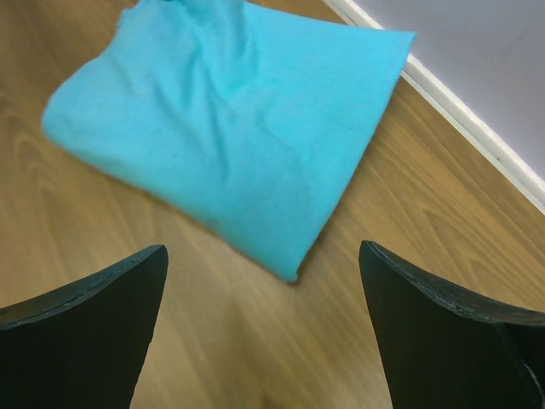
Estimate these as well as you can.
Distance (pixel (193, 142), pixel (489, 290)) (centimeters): 22.8
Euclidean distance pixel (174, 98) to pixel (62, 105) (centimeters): 8.8
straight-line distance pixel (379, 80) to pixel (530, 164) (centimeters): 13.3
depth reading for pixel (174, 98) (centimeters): 26.1
